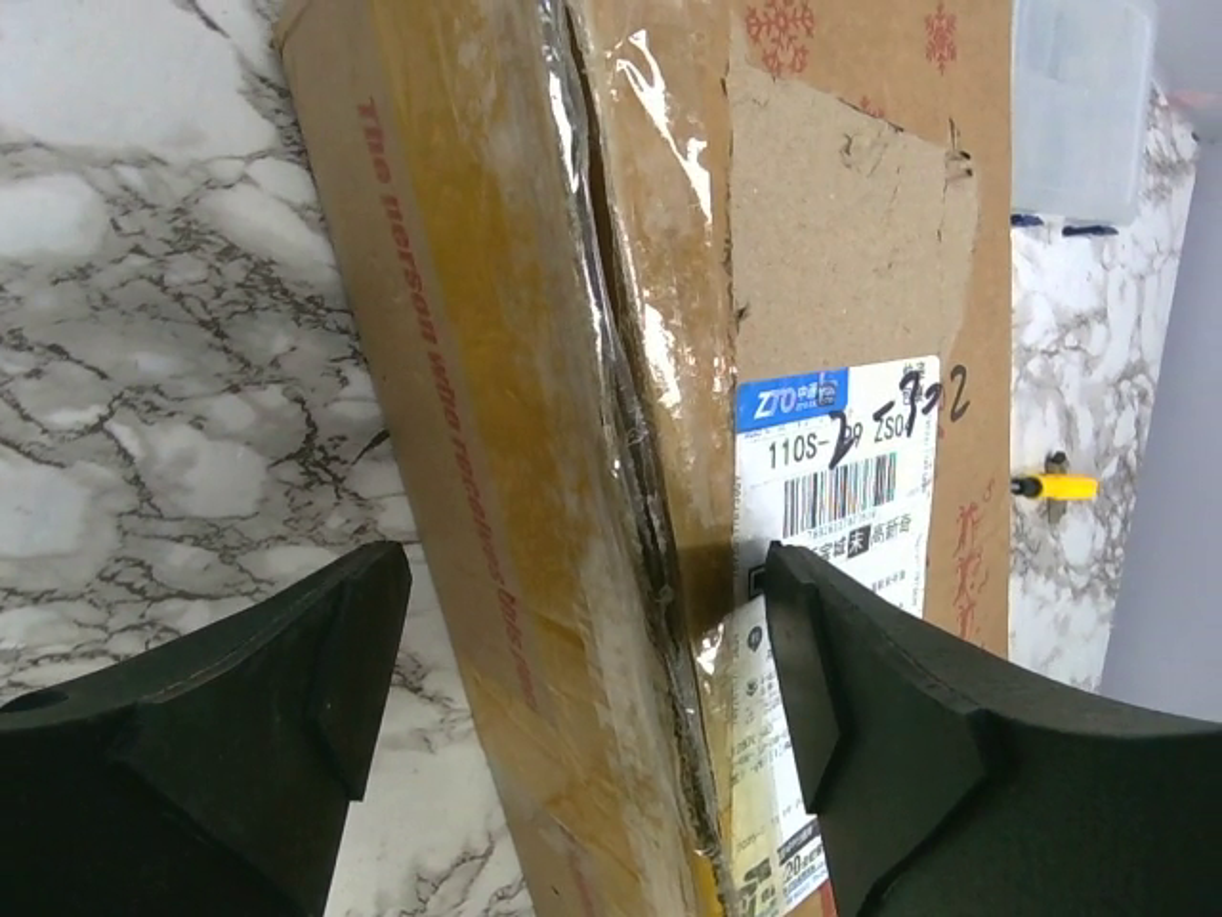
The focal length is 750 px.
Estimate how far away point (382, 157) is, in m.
0.159
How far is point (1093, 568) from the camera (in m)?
0.675
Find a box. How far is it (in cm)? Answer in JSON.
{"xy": [673, 253], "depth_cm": 12.2}
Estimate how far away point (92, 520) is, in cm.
18.2
